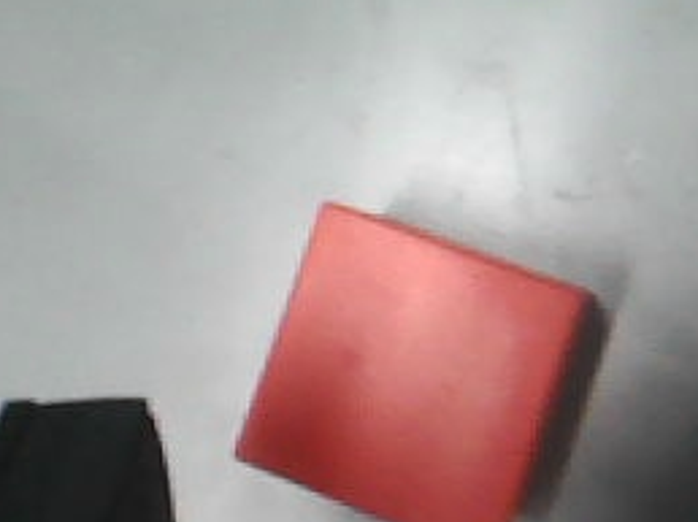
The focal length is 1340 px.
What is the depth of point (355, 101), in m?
0.213
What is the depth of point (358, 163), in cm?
21.1
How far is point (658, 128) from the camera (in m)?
0.200
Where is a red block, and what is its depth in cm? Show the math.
Pixel: (415, 369)
Endpoints: (279, 334), (541, 427)
Span in pixels = sqrt((541 - 279)^2 + (427 - 334)^2) = 278 px
Actual span: about 3.5 cm
Distance from the camera = focal length * actual span / span in pixels = 1340 * 3.5 / 278 = 16.9 cm
